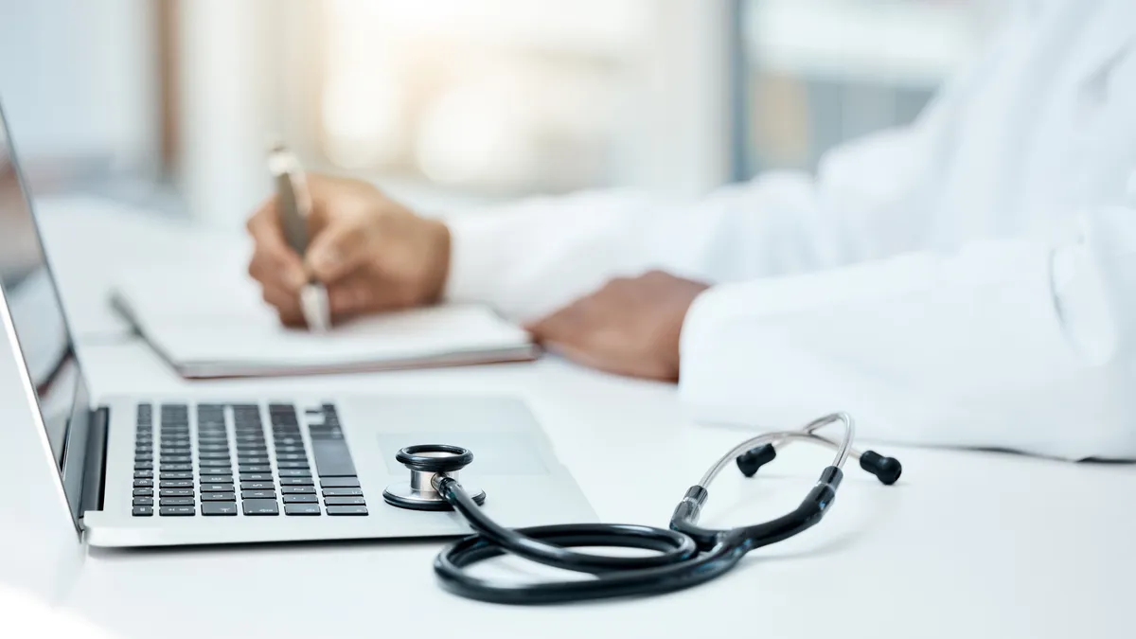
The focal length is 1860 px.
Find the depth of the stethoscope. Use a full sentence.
The stethoscope has a depth from the camera of 77.2 centimeters.
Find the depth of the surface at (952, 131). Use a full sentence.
The surface at (952, 131) has a depth from the camera of 122.9 centimeters.
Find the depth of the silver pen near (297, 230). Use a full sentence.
The silver pen near (297, 230) has a depth from the camera of 124.9 centimeters.
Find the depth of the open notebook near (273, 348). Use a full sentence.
The open notebook near (273, 348) has a depth from the camera of 117.2 centimeters.
